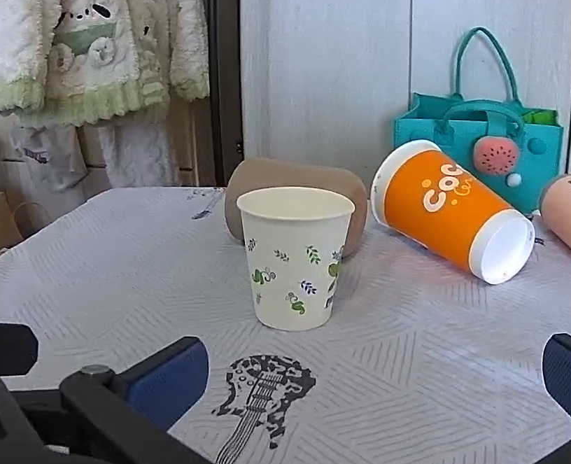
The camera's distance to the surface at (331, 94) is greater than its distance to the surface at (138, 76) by 20.9 cm.
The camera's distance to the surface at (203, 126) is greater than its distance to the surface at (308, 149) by 20.4 cm.
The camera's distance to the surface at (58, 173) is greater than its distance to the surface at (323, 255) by 103.6 cm.
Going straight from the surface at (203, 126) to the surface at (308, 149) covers 34.4 cm.
